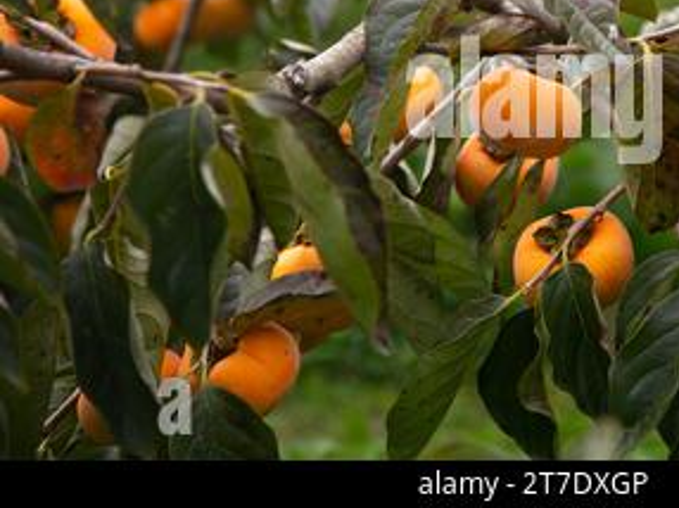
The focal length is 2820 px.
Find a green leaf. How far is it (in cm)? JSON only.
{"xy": [328, 198], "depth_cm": 143.6}
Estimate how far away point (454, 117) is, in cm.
169.9
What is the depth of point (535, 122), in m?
1.641
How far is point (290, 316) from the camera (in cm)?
167.7
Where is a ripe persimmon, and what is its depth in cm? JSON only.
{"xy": [587, 250], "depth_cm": 172.4}
